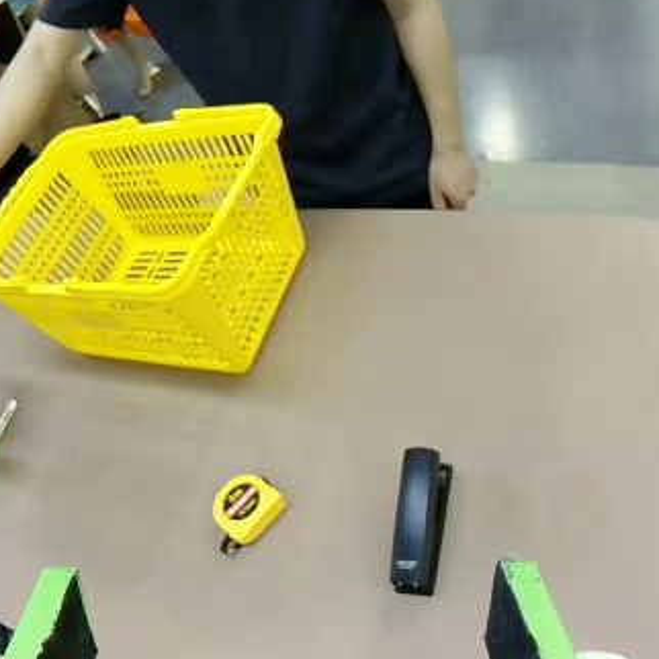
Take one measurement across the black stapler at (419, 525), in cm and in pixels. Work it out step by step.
Real size ≈ 11.6 cm
Edges: (412, 592), (429, 450)
Size in the image = √((429 − 412)² + (592 − 450)²) = 143 px
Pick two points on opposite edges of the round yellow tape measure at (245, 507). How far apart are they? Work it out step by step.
Real size ≈ 6.0 cm
Edges: (224, 531), (268, 483)
Size in the image = √((268 − 224)² + (531 − 483)²) = 65 px
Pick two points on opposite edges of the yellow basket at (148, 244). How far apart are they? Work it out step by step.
Real size ≈ 27.6 cm
Edges: (120, 356), (149, 124)
Size in the image = √((149 − 120)² + (356 − 124)²) = 234 px
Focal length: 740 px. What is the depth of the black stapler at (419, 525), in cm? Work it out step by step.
Distance from the camera = focal length × real size / size in the image = 740 × 11.6 / 143 = 60.0 cm
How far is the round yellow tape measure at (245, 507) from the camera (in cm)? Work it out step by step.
Distance from the camera = focal length × real size / size in the image = 740 × 6.0 / 65 = 68.3 cm
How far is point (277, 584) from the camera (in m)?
0.640
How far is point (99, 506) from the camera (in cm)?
77.5
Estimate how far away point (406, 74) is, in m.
0.981
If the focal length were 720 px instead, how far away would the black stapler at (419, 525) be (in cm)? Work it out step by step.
Distance from the camera = focal length × real size / size in the image = 720 × 11.6 / 143 = 58.4 cm
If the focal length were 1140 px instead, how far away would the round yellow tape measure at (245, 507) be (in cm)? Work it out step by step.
Distance from the camera = focal length × real size / size in the image = 1140 × 6.0 / 65 = 105.2 cm
